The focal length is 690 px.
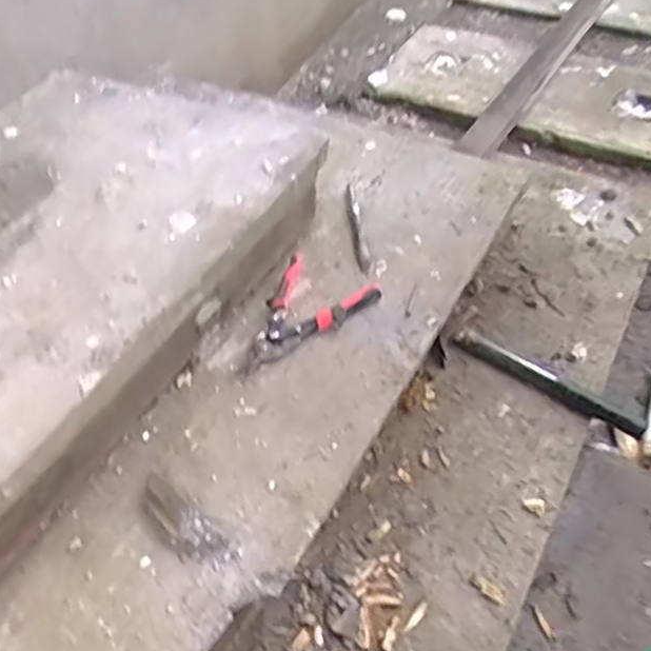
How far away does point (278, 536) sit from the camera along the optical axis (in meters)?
0.77

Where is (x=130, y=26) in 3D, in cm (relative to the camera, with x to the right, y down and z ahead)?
(-38.4, -58.6, 134.3)

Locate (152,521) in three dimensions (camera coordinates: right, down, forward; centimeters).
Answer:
(-19.6, 22.2, 78.2)

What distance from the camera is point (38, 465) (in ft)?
2.32

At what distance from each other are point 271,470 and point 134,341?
0.22 m

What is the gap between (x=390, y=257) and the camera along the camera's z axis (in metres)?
1.06

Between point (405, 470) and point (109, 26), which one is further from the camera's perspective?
point (109, 26)

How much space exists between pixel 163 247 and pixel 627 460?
743 mm

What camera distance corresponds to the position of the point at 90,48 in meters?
1.28

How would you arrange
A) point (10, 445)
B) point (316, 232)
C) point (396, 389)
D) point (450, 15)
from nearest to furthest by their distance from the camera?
point (10, 445) → point (396, 389) → point (316, 232) → point (450, 15)

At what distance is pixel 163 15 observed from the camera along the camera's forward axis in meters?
1.40

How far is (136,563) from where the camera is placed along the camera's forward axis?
2.465 feet

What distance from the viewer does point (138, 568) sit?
2.453 ft

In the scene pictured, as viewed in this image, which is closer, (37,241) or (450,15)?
(37,241)

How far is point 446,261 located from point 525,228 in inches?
14.57

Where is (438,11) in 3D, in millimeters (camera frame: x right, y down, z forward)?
(357, -994, 2194)

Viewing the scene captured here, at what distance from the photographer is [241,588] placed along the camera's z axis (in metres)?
0.73

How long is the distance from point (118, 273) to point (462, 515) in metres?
0.55

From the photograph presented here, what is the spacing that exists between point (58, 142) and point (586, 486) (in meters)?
0.95

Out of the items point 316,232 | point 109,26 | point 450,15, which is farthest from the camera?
point 450,15

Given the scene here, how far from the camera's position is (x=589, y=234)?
1.30 meters

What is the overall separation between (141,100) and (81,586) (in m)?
0.78

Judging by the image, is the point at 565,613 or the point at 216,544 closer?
the point at 216,544
